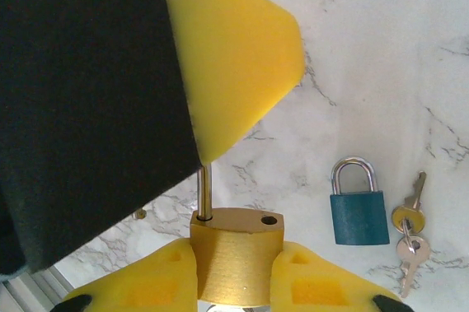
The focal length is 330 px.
<question>In the camera image, is the silver key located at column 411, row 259 up or down from the shackle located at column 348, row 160?</question>
<answer>Down</answer>
<question>Quick check: is the blue padlock located at column 358, row 211 more than 1 cm wide?</question>
<answer>Yes</answer>
<question>From the camera's view, to reach the silver key, which way must the brass padlock located at column 236, row 241 travel horizontally?</question>
<answer>Right</answer>
